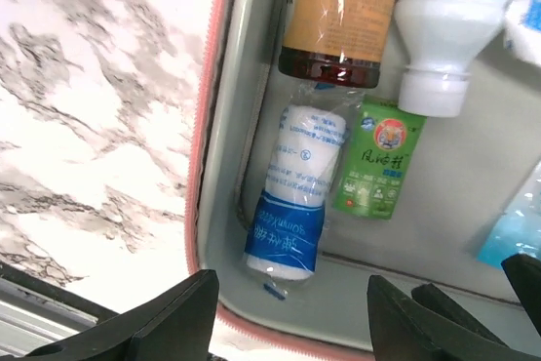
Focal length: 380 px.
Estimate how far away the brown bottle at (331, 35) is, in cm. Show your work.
True size ~ 4.1 cm
Endpoints: (286, 29), (384, 44)
Size in the image = sqrt((384 - 286)**2 + (44 - 29)**2) = 99 px
Distance from the camera = focal length * true size / size in the image = 380 * 4.1 / 99 = 15.7 cm
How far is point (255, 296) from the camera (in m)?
0.182
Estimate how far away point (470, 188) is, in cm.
21.7
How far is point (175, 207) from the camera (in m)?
0.234
